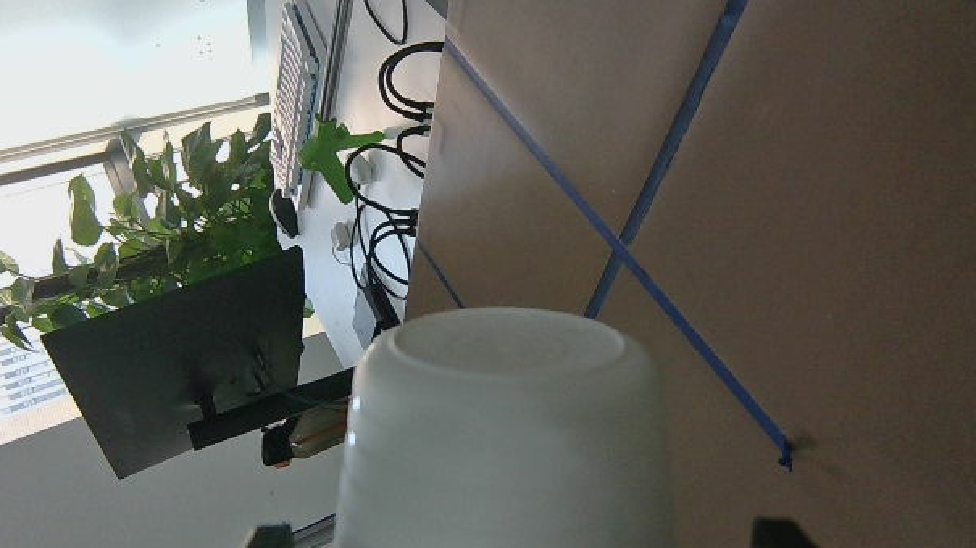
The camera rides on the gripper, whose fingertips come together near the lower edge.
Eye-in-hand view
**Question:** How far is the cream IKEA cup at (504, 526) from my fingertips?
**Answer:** 0.7 in

